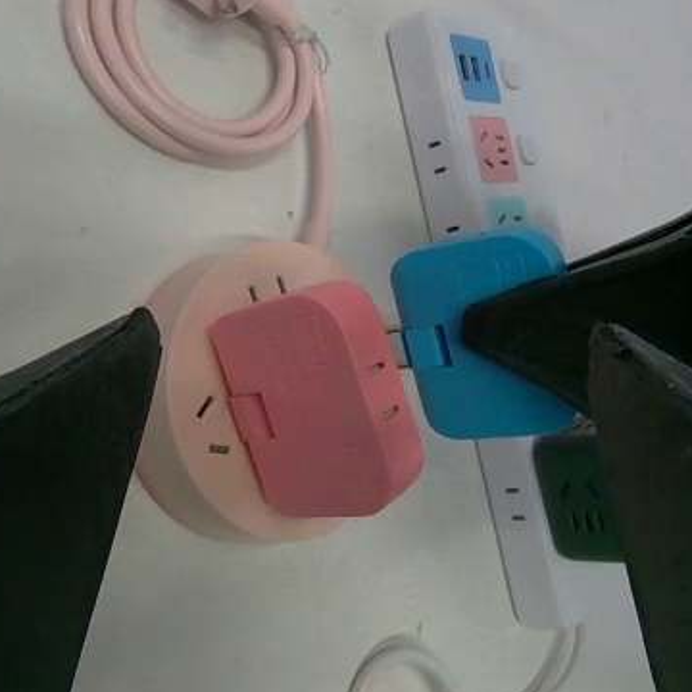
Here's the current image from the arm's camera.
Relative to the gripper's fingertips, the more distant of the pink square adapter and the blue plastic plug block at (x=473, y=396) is the blue plastic plug block.
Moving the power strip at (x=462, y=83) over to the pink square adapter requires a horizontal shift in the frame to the left.
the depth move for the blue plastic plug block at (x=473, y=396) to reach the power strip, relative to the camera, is farther
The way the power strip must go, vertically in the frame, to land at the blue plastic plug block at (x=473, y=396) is down.
